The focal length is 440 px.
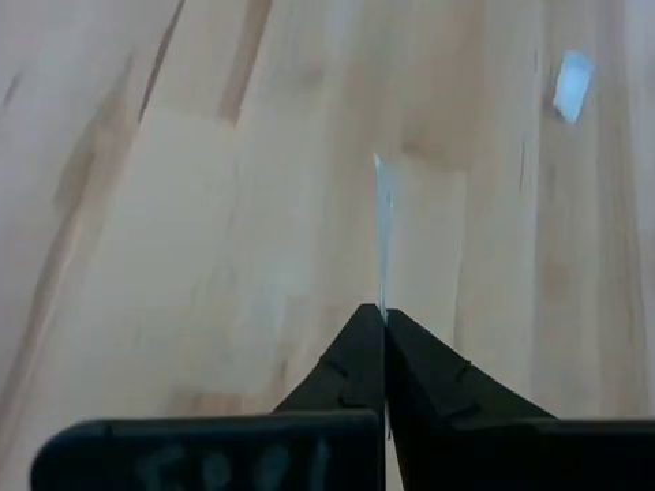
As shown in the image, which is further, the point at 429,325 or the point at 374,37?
the point at 374,37

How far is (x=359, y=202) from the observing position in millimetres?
230

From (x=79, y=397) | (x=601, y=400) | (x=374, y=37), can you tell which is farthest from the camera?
(x=374, y=37)

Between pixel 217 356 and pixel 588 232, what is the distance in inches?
8.76

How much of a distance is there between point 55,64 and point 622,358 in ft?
1.091

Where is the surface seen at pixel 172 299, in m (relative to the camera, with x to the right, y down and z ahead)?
(-0.068, 0.024, 0.197)

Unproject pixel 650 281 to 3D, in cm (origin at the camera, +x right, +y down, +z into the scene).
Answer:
(19.8, 2.2, 26.0)

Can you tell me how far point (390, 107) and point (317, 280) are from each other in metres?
0.110

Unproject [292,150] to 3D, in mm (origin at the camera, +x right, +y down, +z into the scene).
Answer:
(-18, -49, 230)

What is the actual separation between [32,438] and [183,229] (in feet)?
0.329

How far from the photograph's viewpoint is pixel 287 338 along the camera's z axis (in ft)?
0.668

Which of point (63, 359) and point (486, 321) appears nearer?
point (63, 359)

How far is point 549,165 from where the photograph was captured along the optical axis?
0.871ft

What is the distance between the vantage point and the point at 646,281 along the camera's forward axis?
10.19 inches

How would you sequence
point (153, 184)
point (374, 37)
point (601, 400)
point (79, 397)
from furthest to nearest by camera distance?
point (374, 37)
point (601, 400)
point (153, 184)
point (79, 397)

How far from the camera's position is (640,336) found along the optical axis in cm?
24.7

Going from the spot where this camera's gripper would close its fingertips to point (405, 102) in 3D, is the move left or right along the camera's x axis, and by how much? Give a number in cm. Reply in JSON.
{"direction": "right", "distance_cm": 3.1}

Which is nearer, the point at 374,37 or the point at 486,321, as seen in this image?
the point at 486,321

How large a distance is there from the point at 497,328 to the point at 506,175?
3.58 inches

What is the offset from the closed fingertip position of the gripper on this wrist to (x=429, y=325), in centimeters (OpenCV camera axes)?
(3.7, 2.0, 11.2)

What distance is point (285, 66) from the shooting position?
0.242 metres

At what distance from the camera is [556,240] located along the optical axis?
0.252 meters

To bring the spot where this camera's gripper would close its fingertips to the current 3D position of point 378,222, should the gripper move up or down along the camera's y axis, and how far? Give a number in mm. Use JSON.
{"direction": "up", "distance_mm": 32}

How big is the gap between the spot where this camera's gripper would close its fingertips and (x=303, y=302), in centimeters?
10.4

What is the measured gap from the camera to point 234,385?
0.193m

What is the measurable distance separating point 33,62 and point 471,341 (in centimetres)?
25.1

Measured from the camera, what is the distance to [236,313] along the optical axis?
0.202 metres
